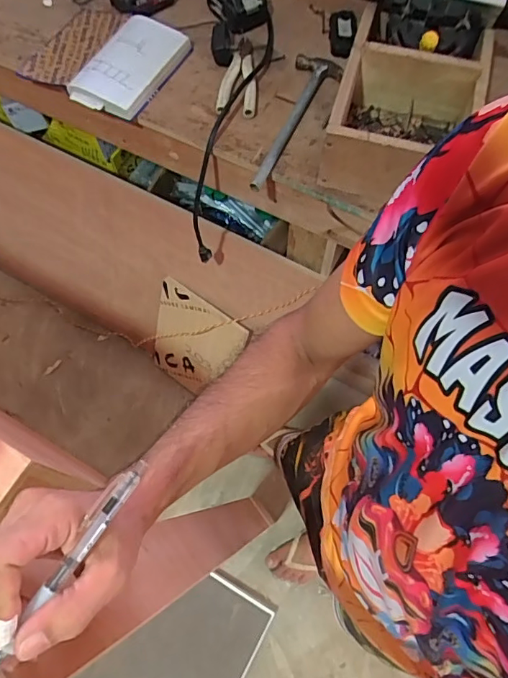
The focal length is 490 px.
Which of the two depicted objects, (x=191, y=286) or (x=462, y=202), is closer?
(x=462, y=202)

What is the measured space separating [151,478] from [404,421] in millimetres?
196

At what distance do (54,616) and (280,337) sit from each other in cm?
28.9

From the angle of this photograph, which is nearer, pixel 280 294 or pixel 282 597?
pixel 280 294

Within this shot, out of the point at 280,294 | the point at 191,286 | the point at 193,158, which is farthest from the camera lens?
the point at 191,286

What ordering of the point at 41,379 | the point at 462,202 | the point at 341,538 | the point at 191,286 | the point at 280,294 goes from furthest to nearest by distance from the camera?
1. the point at 41,379
2. the point at 191,286
3. the point at 280,294
4. the point at 341,538
5. the point at 462,202

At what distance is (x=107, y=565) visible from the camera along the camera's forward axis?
30.7 cm

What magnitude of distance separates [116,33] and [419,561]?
1014 mm

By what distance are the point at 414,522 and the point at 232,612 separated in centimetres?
111.2

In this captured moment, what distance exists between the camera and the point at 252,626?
127.1 centimetres

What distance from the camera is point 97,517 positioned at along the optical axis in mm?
312

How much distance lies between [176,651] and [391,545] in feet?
3.582

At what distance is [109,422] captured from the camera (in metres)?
1.519

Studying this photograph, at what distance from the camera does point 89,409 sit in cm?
153.5

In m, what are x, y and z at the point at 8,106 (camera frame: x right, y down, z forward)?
(-0.667, -0.632, 1.328)

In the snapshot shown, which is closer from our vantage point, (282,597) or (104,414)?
(282,597)

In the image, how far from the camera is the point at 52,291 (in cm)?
161.2

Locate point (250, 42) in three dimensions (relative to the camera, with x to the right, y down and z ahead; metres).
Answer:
(-0.006, -0.573, 0.946)

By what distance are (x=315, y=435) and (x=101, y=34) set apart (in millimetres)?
870

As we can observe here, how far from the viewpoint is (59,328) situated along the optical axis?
5.353 feet

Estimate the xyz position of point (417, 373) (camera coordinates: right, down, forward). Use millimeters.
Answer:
(103, 22, 308)

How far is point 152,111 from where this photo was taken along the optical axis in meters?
0.882

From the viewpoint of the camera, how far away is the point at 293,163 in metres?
0.828
